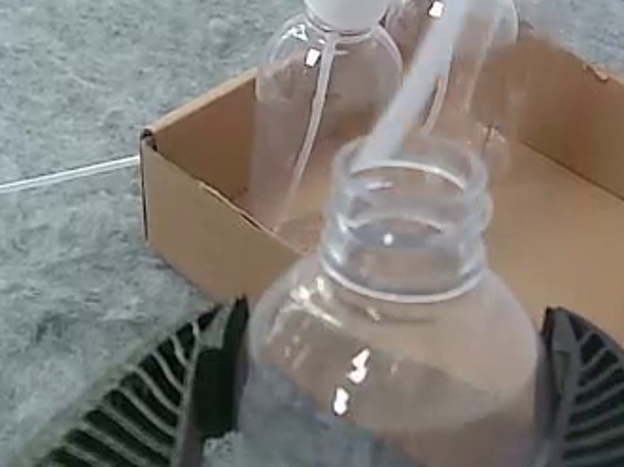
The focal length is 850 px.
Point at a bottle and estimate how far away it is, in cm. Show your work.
Position in the image: (394, 415)
Edges: (249, 364), (547, 381)
Size in the image = √((547 − 249)² + (381 − 364)²) = 298 px
Actual size ≈ 4.2 cm
Depth = focal length × actual size / size in the image = 850 × 4.2 / 298 = 12.0 cm
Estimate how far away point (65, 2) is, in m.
0.397
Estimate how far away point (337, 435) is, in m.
0.116
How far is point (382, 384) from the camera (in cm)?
11.5
